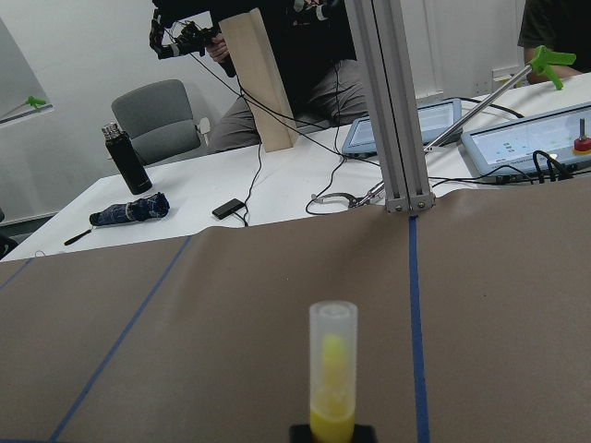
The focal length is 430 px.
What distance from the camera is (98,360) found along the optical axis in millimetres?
570

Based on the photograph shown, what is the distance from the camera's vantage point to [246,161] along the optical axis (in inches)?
52.35

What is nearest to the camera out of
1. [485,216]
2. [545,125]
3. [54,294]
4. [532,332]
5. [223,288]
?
[532,332]

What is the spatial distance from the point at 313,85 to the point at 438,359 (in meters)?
1.29

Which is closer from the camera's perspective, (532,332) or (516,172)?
(532,332)

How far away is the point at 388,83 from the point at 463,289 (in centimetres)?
26.9

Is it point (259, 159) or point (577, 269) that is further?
point (259, 159)

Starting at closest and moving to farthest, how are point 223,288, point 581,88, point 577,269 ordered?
point 577,269, point 223,288, point 581,88

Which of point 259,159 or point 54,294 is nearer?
point 54,294

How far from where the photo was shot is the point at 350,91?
1461mm

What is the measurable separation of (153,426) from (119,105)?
2461mm

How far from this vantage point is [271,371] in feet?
1.53

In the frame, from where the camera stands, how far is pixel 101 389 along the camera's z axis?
1.710 ft

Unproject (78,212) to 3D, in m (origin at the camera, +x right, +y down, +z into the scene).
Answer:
(-0.708, -0.024, 1.392)

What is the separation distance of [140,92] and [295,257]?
2276 millimetres

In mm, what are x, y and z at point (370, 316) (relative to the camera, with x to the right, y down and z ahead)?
(86, 111, 490)

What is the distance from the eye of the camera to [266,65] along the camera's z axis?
3.952 ft

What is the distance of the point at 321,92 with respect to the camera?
1.53 metres

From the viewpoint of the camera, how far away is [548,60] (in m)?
1.06

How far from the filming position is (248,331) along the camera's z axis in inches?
20.84

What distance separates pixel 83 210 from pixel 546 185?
51.91 inches

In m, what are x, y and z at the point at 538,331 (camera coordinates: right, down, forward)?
(0.232, 0.107, 0.406)

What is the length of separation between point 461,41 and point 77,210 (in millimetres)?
1991
